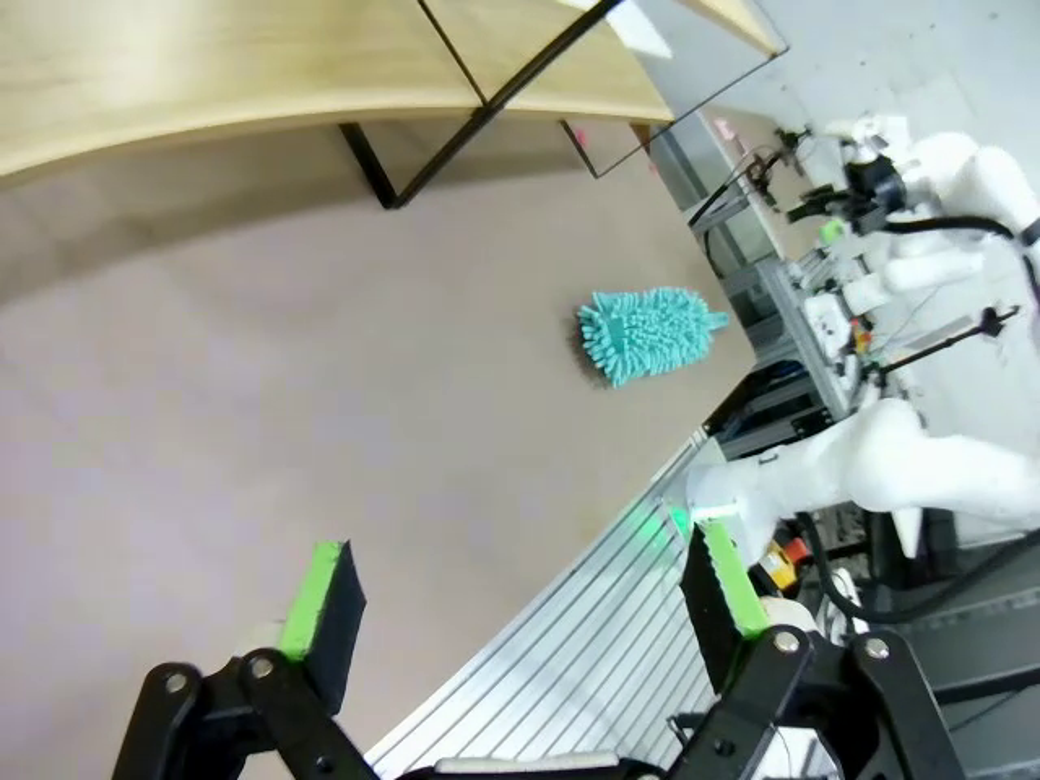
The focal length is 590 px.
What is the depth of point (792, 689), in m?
0.08
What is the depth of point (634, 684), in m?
0.77
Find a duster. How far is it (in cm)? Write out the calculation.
Location: (647, 332)
Edges: (650, 290), (656, 374)
Size in the image = sqrt((656 - 650)^2 + (374 - 290)^2) = 84 px
True size ≈ 11.2 cm
Depth = focal length * true size / size in the image = 590 * 11.2 / 84 = 78.7 cm
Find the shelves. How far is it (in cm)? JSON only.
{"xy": [246, 65], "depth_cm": 30.5}
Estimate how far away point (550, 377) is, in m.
0.64
